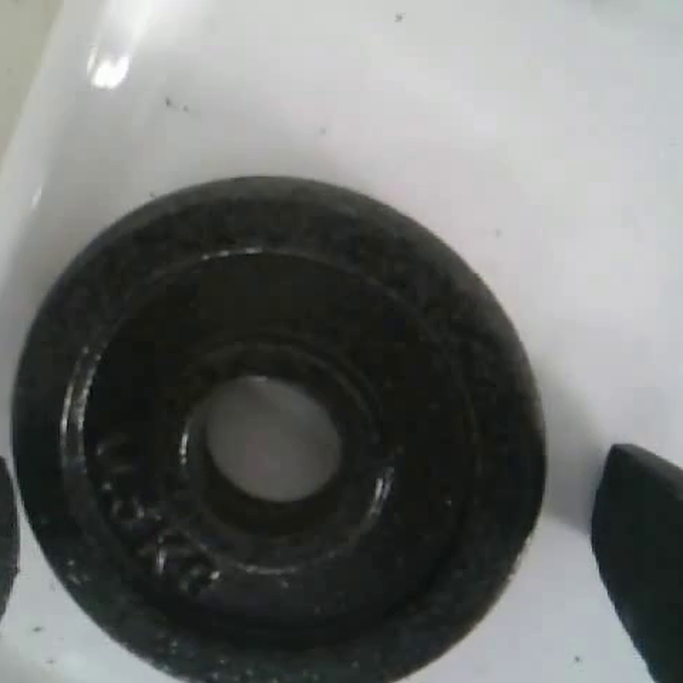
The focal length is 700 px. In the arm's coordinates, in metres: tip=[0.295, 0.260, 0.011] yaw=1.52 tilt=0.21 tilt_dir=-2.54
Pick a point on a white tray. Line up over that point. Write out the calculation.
White tray: pixel (578, 141)
Spot straight below the gripper: (309, 498)
Offset right in the picture ≈ 0.040 m
Offset up in the picture ≈ 0.061 m
Picture right, in the arm's axes = (cos(yaw), sin(yaw)) = (cos(1.52), sin(1.52)) = (0.051, 0.999)
Picture up, in the arm's axes = (-sin(yaw), cos(yaw)) = (-0.999, 0.051)
Move = offset right × picture right + offset up × picture up = 0.040 × (0.051, 0.999) + 0.061 × (-0.999, 0.051) = (-0.059, 0.043) m
New position = tip + move = (0.295, 0.260) + (-0.059, 0.043) = (0.236, 0.303) m
Length of the move = √((-0.059)² + 0.043²) = 0.073 m
Lined up to begin with (within 0.02 m)? 0.073 ≥ 0.02, so no
